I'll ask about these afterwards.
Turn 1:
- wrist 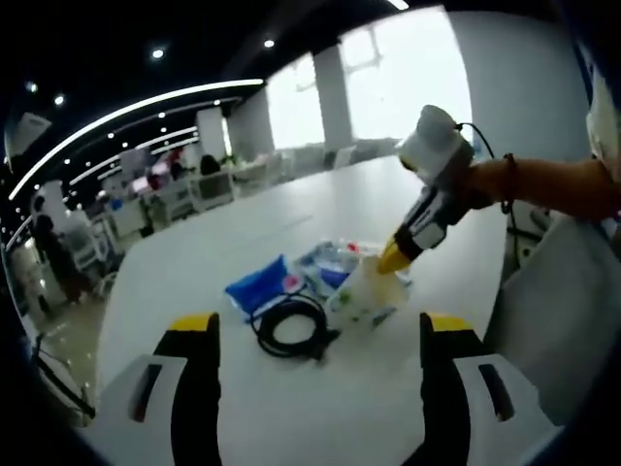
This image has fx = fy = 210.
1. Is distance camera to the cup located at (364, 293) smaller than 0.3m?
yes
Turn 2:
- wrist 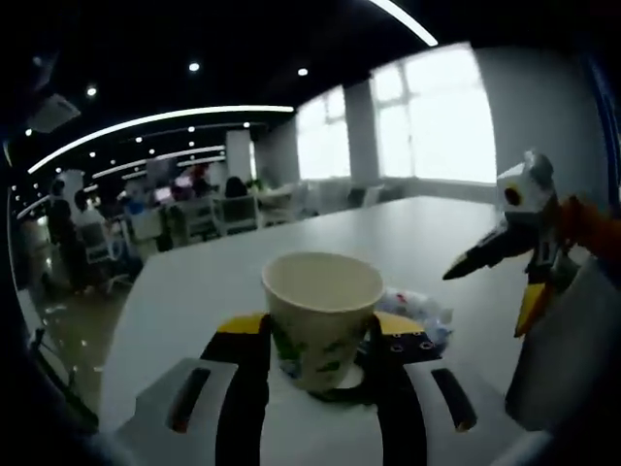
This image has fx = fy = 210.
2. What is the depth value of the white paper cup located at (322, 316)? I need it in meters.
0.080m
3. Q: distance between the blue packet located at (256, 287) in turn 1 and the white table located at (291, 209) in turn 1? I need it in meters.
0.482m
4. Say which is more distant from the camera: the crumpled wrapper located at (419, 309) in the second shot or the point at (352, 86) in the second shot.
the point at (352, 86) in the second shot
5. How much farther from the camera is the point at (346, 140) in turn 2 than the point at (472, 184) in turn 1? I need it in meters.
3.084m
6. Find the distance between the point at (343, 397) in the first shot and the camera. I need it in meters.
0.169m
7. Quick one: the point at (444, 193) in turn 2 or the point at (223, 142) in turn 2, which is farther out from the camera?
the point at (223, 142) in turn 2
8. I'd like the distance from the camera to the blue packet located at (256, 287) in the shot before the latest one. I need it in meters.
0.337m
